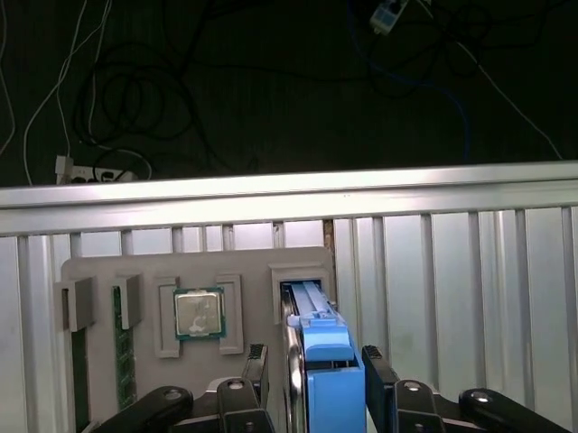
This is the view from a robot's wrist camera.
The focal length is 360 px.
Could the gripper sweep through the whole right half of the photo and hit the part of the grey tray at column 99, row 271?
No.
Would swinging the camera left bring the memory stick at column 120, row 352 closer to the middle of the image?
Yes.
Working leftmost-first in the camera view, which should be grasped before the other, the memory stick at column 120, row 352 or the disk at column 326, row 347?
The memory stick.
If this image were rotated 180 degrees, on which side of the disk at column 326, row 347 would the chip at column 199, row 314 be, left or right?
Right.
